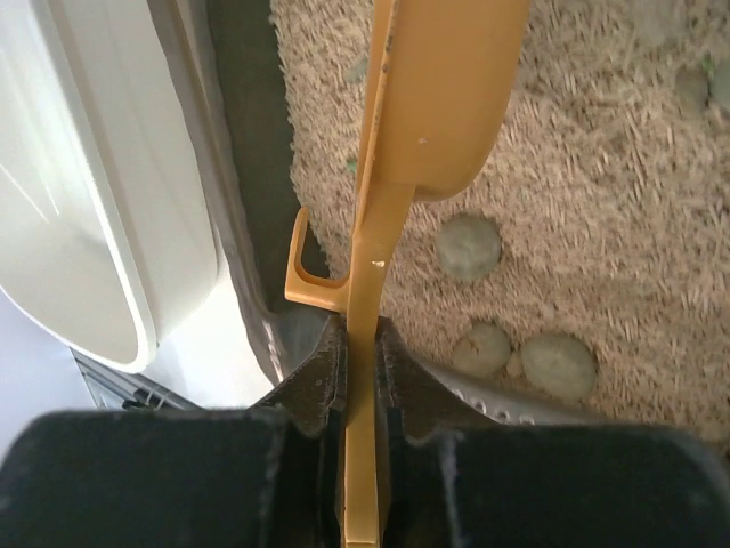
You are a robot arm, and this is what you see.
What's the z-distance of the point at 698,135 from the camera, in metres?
0.149 m
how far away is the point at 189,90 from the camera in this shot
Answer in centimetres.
17.2 cm
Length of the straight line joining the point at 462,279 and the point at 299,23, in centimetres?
14.3 cm
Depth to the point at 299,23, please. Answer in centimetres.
20.5 cm
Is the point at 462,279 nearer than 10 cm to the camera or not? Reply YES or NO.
NO
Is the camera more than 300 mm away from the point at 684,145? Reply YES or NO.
NO
